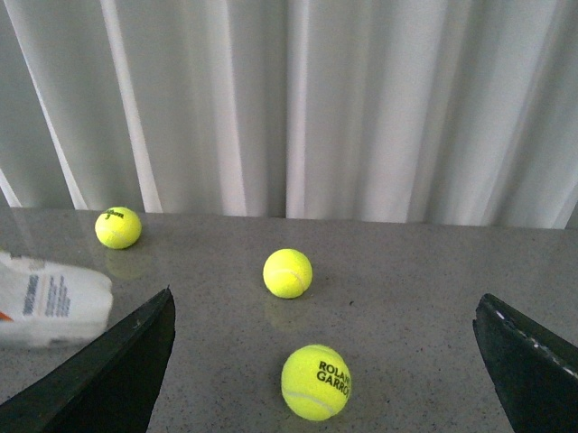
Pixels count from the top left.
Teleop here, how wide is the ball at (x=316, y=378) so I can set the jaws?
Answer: 2.5 inches
